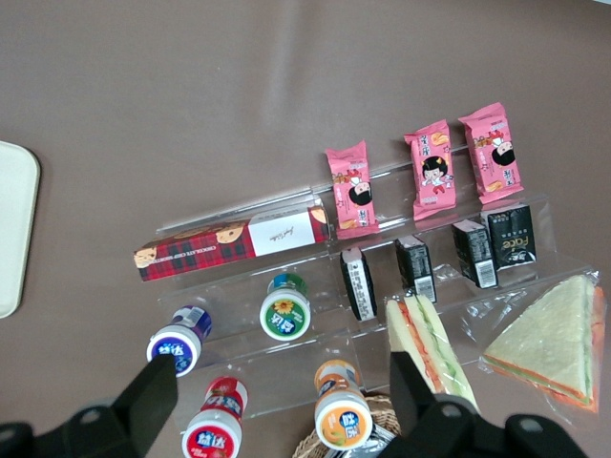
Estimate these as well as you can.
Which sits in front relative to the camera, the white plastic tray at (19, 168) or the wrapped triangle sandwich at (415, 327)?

the wrapped triangle sandwich

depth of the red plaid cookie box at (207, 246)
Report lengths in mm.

445 millimetres

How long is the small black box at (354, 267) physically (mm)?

83 millimetres

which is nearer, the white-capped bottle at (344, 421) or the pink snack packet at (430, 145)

the white-capped bottle

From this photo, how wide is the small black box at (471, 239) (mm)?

39 millimetres

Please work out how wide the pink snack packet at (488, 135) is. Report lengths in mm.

53 millimetres

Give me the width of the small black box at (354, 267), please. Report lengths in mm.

30 millimetres

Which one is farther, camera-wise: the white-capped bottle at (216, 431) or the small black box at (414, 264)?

the small black box

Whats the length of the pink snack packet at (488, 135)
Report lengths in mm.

121 millimetres

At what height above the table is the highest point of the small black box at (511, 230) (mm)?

119 millimetres

